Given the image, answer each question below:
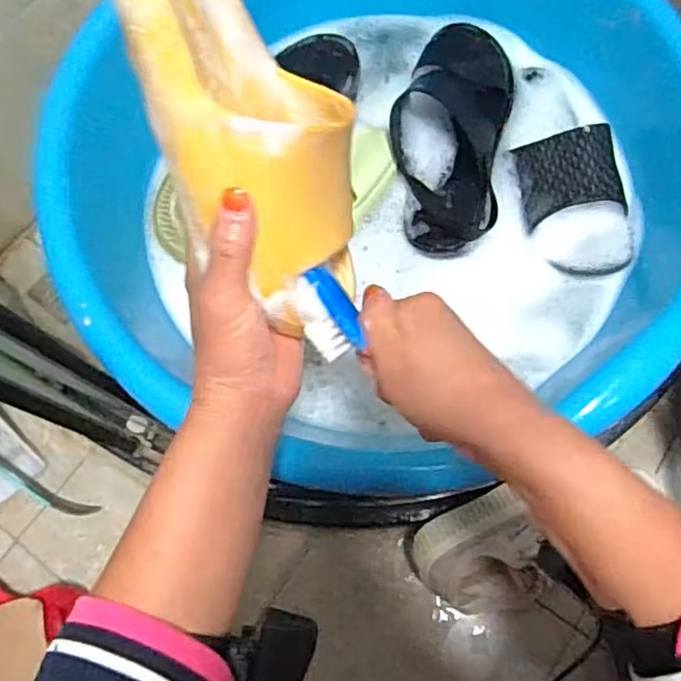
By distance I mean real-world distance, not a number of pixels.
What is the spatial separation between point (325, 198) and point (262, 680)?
0.245 m

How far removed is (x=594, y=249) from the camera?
595 millimetres

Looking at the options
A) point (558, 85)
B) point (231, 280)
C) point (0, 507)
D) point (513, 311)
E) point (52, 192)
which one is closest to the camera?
point (231, 280)

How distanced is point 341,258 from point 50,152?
0.940 feet

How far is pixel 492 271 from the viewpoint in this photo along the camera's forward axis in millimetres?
615

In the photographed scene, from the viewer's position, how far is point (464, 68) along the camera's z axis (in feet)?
2.115

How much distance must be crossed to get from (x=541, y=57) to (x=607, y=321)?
12.25 inches

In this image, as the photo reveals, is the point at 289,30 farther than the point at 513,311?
Yes

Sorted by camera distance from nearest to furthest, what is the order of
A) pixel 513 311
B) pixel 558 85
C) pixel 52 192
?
pixel 52 192
pixel 513 311
pixel 558 85

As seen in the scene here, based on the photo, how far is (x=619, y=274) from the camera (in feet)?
1.956

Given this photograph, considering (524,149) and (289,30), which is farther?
(289,30)

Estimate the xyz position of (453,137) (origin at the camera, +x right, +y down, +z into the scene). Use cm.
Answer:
(11.6, -20.9, 65.2)

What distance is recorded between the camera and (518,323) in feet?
1.976

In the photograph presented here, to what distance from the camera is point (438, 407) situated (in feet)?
1.023

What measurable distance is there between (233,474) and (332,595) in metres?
0.504

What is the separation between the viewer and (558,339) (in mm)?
594

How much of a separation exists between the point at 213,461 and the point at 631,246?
1.491ft

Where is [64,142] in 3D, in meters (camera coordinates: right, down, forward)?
(-0.229, -0.166, 0.551)

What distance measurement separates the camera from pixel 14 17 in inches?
30.90

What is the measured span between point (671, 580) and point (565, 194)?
41.1 cm

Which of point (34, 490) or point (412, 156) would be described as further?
point (34, 490)

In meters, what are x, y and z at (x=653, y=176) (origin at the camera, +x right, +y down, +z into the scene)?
(0.299, -0.157, 0.596)

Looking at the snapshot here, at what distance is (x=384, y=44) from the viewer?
721mm
